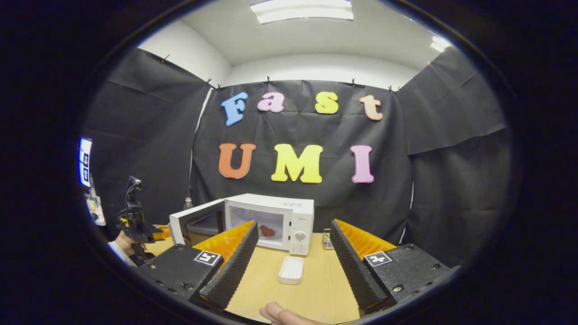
Measure the straight-line distance from the surface at [275, 142] to the white tray located at [291, 270]. About 93.6 cm, straight-line.
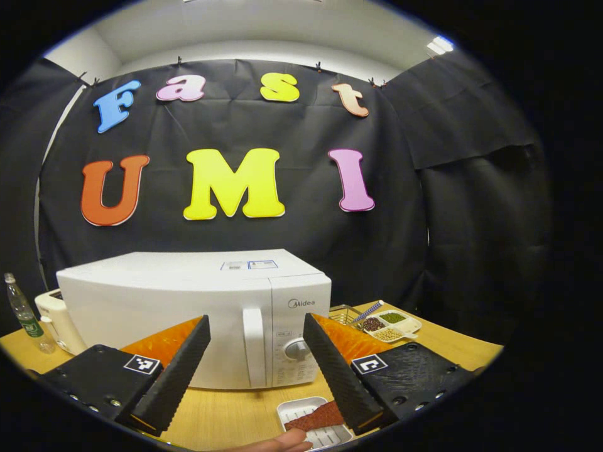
Measure the straight-line distance from the surface at [129, 289] to the surface at [148, 346]. About 13.6 cm, straight-line.
